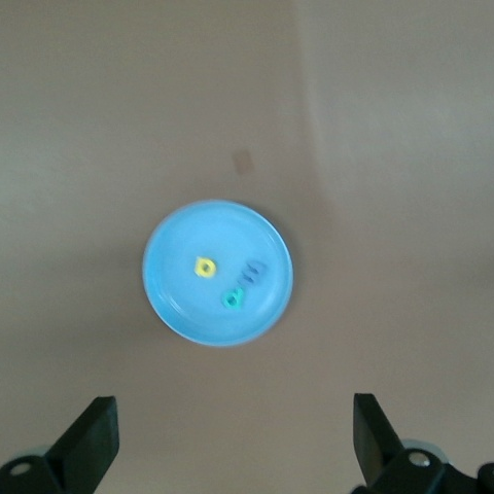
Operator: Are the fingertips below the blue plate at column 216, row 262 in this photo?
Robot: yes
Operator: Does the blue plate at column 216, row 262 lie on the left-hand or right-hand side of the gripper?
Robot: left
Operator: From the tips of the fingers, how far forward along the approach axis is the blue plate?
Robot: 0.389 metres
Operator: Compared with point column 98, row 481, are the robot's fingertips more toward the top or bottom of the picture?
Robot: top
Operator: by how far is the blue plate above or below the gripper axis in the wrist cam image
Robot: up by 0.012 metres
